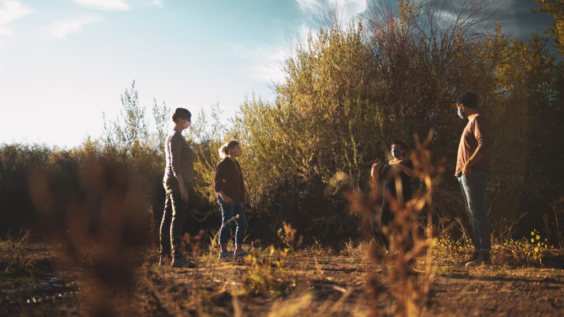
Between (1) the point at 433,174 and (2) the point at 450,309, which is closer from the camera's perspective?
(2) the point at 450,309

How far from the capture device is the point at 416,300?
186 centimetres

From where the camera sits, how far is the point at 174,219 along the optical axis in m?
4.77

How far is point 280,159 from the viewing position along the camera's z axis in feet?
30.0

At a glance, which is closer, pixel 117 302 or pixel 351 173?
pixel 117 302

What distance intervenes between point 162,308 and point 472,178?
129 inches

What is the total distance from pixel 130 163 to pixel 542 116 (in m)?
13.6

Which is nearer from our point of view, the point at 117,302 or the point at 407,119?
the point at 117,302

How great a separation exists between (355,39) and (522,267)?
5776 millimetres

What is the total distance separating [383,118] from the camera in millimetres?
8344

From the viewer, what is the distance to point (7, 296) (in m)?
3.34

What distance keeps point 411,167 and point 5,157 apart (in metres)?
13.5

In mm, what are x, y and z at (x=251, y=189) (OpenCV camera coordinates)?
(-646, 646, 9602)

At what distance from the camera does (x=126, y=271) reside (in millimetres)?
3582

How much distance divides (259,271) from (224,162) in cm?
282

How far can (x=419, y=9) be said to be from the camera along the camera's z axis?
30.8ft

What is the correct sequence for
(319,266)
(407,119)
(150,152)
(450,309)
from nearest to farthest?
(450,309)
(319,266)
(407,119)
(150,152)

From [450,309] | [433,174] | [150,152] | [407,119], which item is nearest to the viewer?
[450,309]

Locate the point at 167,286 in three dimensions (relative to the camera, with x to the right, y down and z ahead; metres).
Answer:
(-0.75, 0.84, 2.98)

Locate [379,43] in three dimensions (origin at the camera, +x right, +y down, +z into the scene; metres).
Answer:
(1.99, -2.36, 9.30)

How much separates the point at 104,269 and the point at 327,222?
19.2 ft

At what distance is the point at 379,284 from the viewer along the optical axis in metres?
3.08

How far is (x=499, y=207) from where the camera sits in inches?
389
